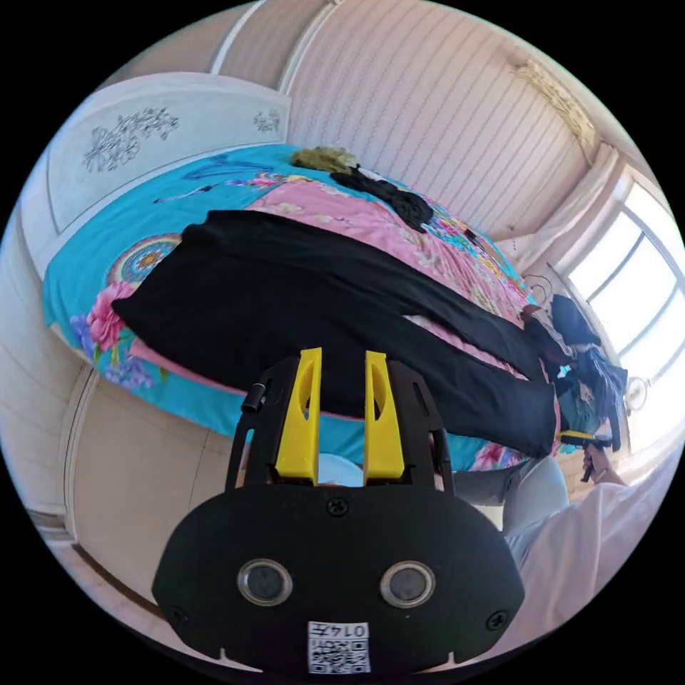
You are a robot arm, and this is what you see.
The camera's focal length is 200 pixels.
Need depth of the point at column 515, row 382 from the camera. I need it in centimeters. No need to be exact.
~40 cm
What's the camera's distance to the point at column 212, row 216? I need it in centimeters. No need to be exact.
~32 cm
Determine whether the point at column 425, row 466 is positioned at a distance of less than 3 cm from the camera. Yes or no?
No
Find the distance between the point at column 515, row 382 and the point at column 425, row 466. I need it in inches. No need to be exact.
~21 in
